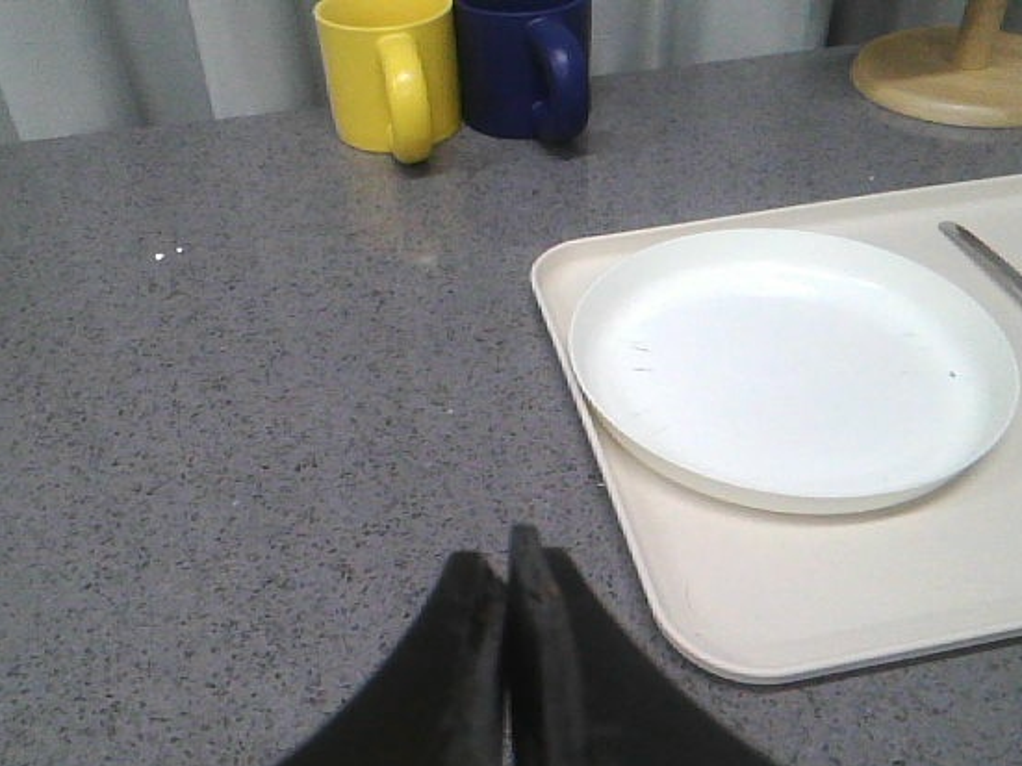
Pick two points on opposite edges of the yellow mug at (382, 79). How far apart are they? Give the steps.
Physical span ≈ 8.3 cm
Opposite edges: (326, 84), (456, 74)
Span in pixels = √((456 - 326)² + (84 - 74)²) = 130 px
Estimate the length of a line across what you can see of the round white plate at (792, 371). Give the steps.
Physical span ≈ 18.2 cm
Opposite edges: (574, 371), (1017, 371)
Span in pixels = 1017 - 574 = 443 px
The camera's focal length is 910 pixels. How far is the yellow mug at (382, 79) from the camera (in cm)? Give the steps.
Distance from the camera = focal length · physical span / span in pixels = 910 · 8.3 / 130 = 58.1 cm
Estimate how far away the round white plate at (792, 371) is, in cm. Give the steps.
Distance from the camera = focal length · physical span / span in pixels = 910 · 18.2 / 443 = 37.4 cm
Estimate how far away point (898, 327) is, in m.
0.422
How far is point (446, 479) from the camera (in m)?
0.369
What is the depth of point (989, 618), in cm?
30.7
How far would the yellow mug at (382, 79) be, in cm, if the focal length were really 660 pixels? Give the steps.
Distance from the camera = focal length · physical span / span in pixels = 660 · 8.3 / 130 = 42.1 cm
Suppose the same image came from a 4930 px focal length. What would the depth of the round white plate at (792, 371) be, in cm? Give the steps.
Distance from the camera = focal length · physical span / span in pixels = 4930 · 18.2 / 443 = 202.5 cm
